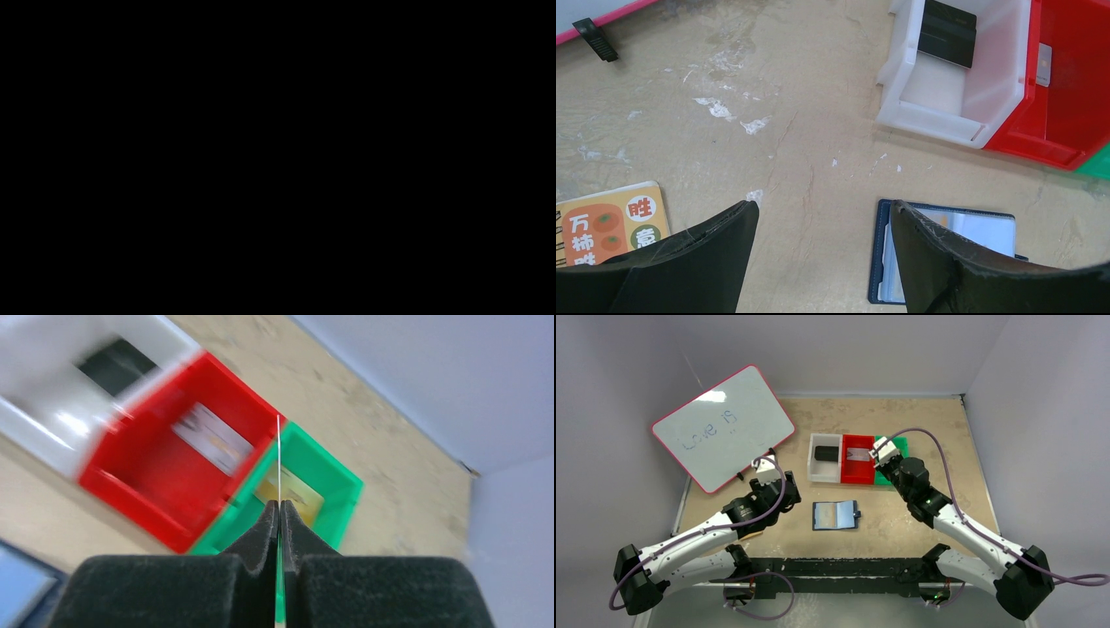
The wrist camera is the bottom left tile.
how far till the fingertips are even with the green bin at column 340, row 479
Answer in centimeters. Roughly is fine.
13
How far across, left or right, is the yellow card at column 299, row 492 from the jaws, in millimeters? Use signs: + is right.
24
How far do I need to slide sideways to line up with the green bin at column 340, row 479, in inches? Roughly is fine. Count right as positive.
3
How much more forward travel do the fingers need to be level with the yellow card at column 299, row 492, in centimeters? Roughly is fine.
14
